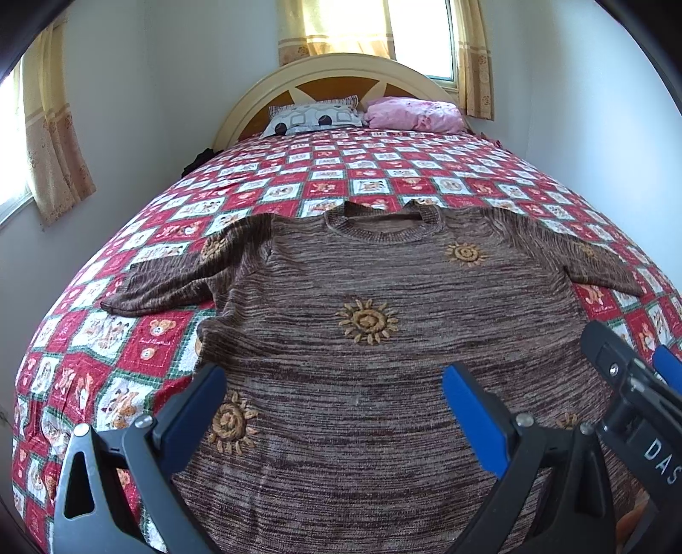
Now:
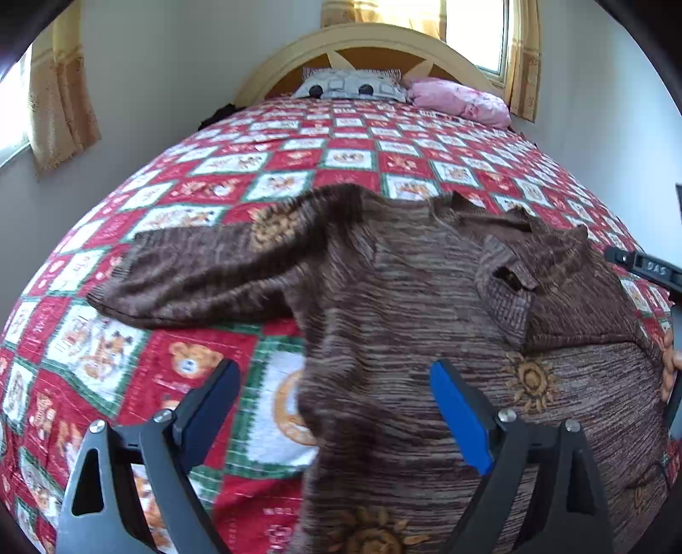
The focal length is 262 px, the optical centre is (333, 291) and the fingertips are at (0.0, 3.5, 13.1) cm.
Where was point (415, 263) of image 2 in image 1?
[298, 258]
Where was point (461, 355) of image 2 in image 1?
[302, 306]
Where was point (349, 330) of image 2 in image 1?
[238, 299]
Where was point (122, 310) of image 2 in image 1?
[123, 308]
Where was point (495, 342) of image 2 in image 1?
[335, 297]
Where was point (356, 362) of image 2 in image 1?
[236, 313]
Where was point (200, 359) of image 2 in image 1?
[164, 325]
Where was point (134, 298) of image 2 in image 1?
[130, 300]
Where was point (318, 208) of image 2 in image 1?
[236, 233]
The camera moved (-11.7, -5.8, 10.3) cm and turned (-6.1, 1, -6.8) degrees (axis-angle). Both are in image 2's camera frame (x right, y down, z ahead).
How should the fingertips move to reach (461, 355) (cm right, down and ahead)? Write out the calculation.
In image 1: (302, 306)
Lens distortion: too large to triangulate
Depth by eye ≈ 15.5 cm
Right of the camera ≈ 8.5 cm
Down from the camera ≈ 4.3 cm
Offset = (right, down, depth) - fingertips = (8.5, 4.3, 15.5) - (0.0, 3.5, 13.1) = (8.5, 0.8, 2.4) cm
Between the fingers? no
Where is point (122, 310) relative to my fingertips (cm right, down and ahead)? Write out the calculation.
In image 1: (123, 308)
Lens distortion: too large to triangulate
Depth by eye ≈ 17.4 cm
Right of the camera ≈ -18.6 cm
Down from the camera ≈ 1.7 cm
Offset = (right, down, depth) - fingertips = (-18.6, 1.7, 17.4) - (0.0, 3.5, 13.1) = (-18.6, -1.8, 4.3) cm
Between the fingers? no
